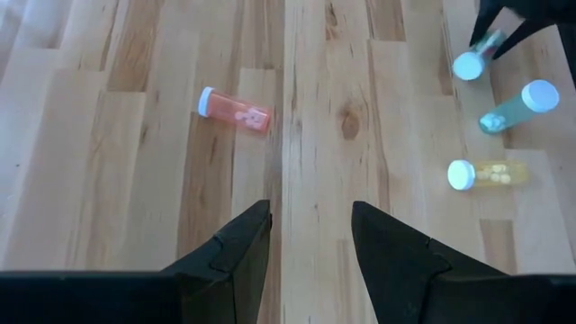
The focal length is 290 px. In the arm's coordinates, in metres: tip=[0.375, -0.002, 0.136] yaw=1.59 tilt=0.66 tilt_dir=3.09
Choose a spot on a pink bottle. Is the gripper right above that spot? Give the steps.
Pink bottle: at (236, 110)
Where the gripper would land: (293, 239)
Gap right in the picture ~ -0.053 m
Gap up in the picture ~ 0.113 m
Picture right, in the arm's axes = (cos(yaw), sin(yaw)) = (cos(1.59), sin(1.59)) = (-0.019, 1.000)
Picture up, in the arm's axes = (-sin(yaw), cos(yaw)) = (-1.000, -0.019)
Move = gap right * picture right + gap up * picture up = -0.053 * (-0.019, 1.000) + 0.113 * (-1.000, -0.019) = (-0.112, -0.055) m
New position = tip + move = (0.375, -0.002) + (-0.112, -0.055) = (0.263, -0.057) m
Length of the move = sqrt((-0.112)**2 + (-0.055)**2) = 0.125 m
Lined up (within 0.02 m)? 0.125 >= 0.02, so no
